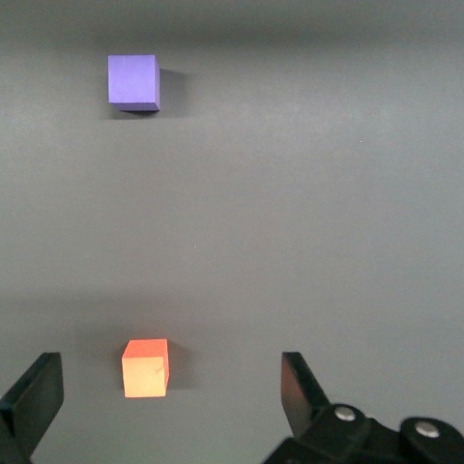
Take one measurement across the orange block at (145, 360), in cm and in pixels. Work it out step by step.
Physical size ~ 8.4 cm
Opposite edges: (145, 339), (145, 397)
Size in pixels = 397 - 339 = 58 px
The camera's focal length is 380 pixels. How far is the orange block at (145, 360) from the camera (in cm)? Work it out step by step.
Distance = focal length * physical size / size in pixels = 380 * 8.4 / 58 = 55.0 cm
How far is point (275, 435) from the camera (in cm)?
61.4
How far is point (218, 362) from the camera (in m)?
0.60
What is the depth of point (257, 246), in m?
0.57
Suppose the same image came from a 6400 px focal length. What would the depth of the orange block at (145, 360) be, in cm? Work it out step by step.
Distance = focal length * physical size / size in pixels = 6400 * 8.4 / 58 = 926.9 cm
